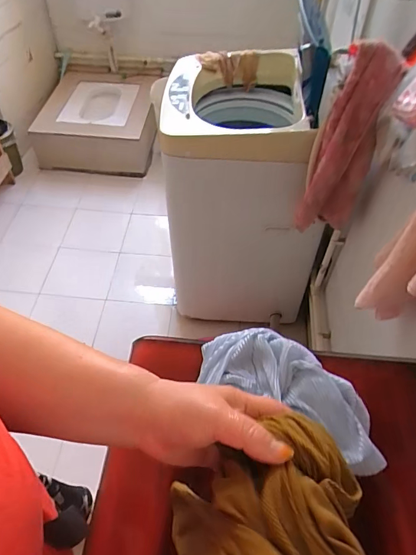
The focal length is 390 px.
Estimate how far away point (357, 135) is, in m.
0.849
